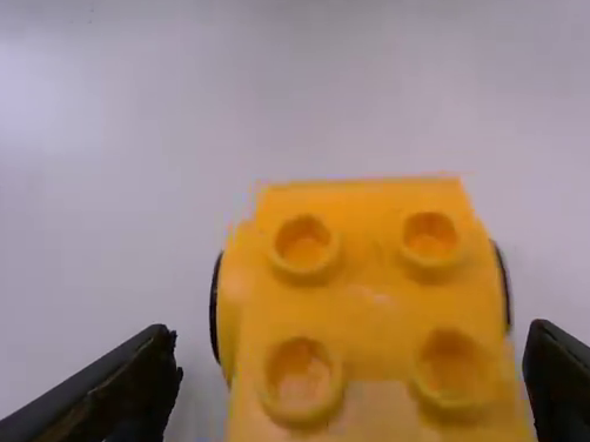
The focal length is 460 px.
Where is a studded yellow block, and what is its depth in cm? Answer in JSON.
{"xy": [364, 347], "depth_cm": 6.6}
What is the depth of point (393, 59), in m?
0.19
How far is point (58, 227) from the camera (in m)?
0.14
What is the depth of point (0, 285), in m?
0.12
